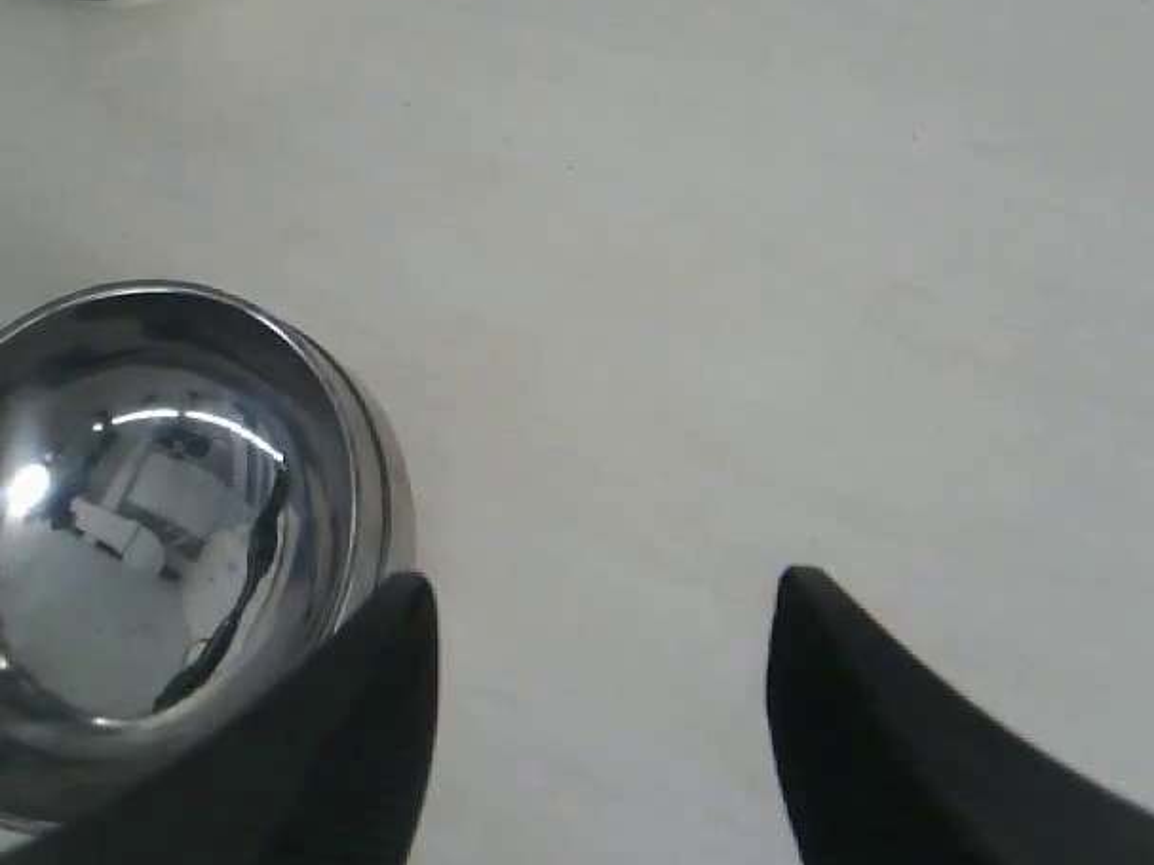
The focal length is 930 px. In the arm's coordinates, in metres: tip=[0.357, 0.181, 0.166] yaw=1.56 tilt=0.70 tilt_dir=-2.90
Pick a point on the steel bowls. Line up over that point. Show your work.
Steel bowls: at (175, 540)
Going straight down, the gripper lands at: (707, 668)
Offset right in the image ≈ -0.146 m
Offset up in the image ≈ 0.032 m
Image right, in the arm's axes = (cos(yaw), sin(yaw)) = (cos(1.56), sin(1.56)) = (0.011, 1.000)
Image up, in the arm's axes = (-sin(yaw), cos(yaw)) = (-1.000, 0.011)
Move = offset right × image right + offset up × image up = -0.146 × (0.011, 1.000) + 0.032 × (-1.000, 0.011) = (-0.034, -0.146) m
New position = tip + move = (0.357, 0.181) + (-0.034, -0.146) = (0.323, 0.035) m
Length of the move = √((-0.034)² + (-0.146)²) = 0.150 m
Already lined up (within 0.02 m)? 0.150 ≥ 0.02, so no
